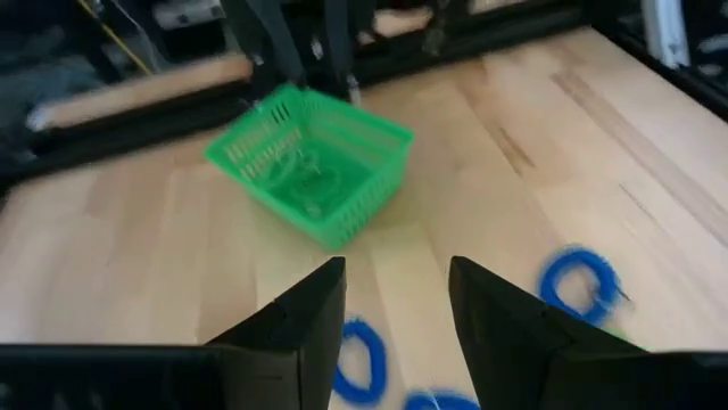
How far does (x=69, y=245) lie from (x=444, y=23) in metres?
0.441

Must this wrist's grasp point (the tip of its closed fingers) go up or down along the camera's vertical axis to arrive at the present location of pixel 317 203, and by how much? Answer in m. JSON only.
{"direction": "up", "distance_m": 0.024}

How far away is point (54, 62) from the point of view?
2.523 meters

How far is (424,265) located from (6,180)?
49.1 centimetres

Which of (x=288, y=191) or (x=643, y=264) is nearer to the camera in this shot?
(x=643, y=264)

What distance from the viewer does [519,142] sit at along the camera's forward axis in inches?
13.30

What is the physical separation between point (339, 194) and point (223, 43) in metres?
0.146

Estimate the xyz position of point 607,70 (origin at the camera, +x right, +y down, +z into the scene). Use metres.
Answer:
(0.251, -0.144, 0.380)

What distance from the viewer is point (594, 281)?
0.247 m

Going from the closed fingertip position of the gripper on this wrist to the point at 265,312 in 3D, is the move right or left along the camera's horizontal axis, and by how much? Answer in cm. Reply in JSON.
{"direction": "left", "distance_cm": 2.9}

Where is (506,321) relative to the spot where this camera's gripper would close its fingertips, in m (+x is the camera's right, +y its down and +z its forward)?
(0.017, 0.003, -0.038)

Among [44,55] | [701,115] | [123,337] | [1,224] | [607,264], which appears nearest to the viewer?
[607,264]

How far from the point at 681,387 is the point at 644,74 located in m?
0.440

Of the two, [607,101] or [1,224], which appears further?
[1,224]

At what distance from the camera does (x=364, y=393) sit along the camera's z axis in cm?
22.4

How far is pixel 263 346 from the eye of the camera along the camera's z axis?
0.187ft

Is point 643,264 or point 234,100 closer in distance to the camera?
point 643,264

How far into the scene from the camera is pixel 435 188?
1.057 feet

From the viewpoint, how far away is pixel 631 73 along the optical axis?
372 mm

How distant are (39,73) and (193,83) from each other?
308.3 centimetres

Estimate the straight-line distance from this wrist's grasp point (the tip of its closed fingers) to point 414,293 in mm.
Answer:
164

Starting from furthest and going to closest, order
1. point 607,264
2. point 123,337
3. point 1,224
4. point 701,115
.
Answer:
1. point 1,224
2. point 701,115
3. point 123,337
4. point 607,264

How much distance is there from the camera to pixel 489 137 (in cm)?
34.8

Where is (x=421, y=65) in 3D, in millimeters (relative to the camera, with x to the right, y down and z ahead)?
(63, -165, 425)

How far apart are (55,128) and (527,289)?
1.854 feet

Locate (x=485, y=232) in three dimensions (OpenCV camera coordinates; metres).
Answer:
(0.092, 0.019, 0.286)

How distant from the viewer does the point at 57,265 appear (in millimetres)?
342
